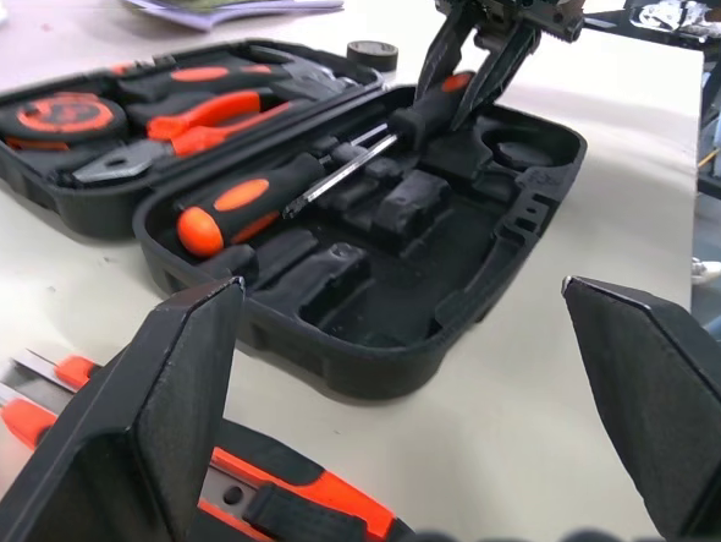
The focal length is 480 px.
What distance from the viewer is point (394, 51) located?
0.47m

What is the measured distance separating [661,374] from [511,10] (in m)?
0.27

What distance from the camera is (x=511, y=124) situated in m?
0.31

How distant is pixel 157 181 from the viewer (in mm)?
215

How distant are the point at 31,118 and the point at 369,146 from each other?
18.3 centimetres

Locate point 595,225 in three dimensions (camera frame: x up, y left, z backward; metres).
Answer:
(0.027, -0.138, -0.281)

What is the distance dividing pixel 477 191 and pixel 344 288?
114 millimetres

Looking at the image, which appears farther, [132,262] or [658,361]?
[132,262]

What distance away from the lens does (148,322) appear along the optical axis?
0.07 meters

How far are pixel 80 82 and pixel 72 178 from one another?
114 millimetres

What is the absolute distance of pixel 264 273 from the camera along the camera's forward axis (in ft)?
0.66

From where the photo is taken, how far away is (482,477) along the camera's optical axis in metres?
0.15

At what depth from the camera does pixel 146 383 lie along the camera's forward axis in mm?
63

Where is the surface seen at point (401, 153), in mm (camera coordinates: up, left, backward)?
(67, -23, -277)

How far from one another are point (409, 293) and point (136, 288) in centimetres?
11.8

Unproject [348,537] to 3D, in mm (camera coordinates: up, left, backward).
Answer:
(-72, 3, -129)

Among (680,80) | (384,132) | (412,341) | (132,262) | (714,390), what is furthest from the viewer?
(680,80)

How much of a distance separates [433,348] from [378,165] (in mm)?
130

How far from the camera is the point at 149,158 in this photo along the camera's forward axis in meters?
0.24

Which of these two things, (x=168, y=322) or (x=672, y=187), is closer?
(x=168, y=322)

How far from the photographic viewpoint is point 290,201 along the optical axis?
23.3cm

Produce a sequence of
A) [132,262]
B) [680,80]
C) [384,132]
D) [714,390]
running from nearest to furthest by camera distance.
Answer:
[714,390]
[132,262]
[384,132]
[680,80]

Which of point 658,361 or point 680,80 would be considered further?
point 680,80
